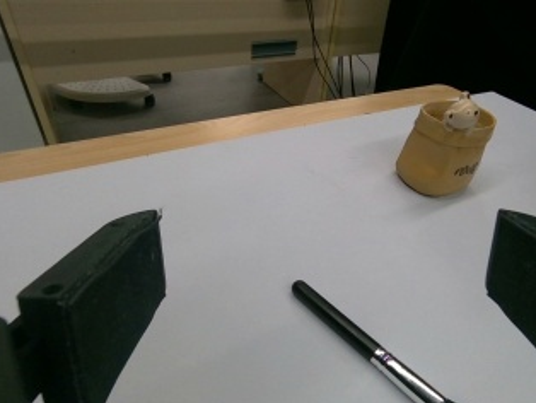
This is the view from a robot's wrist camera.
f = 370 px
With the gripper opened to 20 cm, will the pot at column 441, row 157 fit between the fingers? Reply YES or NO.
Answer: YES.
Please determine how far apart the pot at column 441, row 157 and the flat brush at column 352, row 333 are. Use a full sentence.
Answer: The segment joining the pot at column 441, row 157 and the flat brush at column 352, row 333 has a length of 20.4 cm.
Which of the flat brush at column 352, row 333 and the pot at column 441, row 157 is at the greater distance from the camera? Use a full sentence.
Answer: For the flat brush at column 352, row 333 versus the pot at column 441, row 157, the deeper object is the pot.
